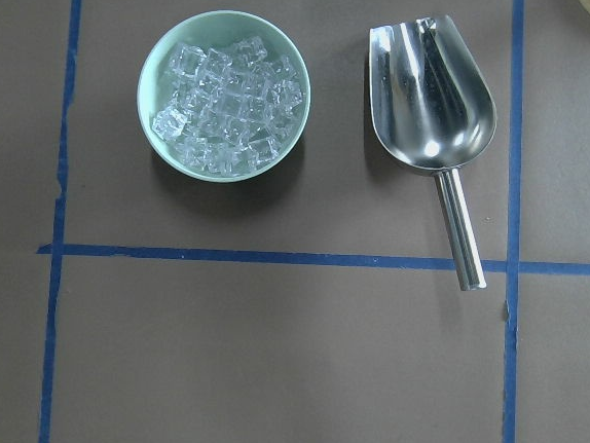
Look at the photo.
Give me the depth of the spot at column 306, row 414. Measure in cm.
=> ~40.9 cm
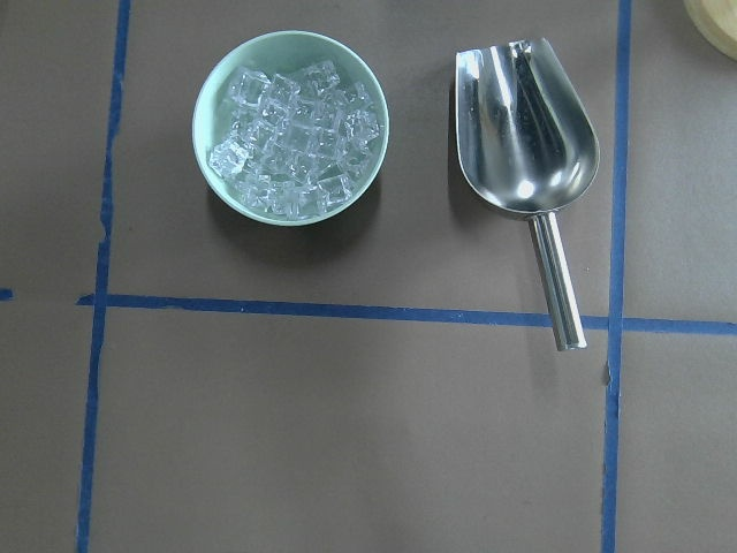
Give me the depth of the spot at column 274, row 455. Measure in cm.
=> ~41.0 cm
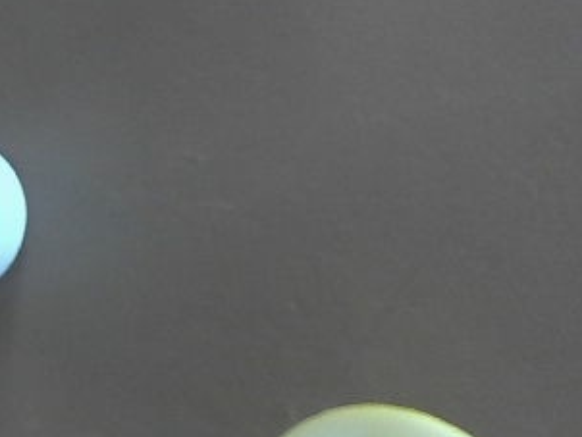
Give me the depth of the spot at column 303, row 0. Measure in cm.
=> ~31.1 cm
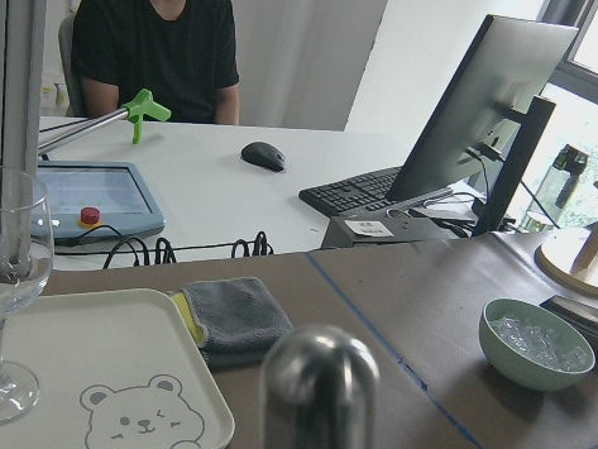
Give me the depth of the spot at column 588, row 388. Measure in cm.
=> ~73.5 cm
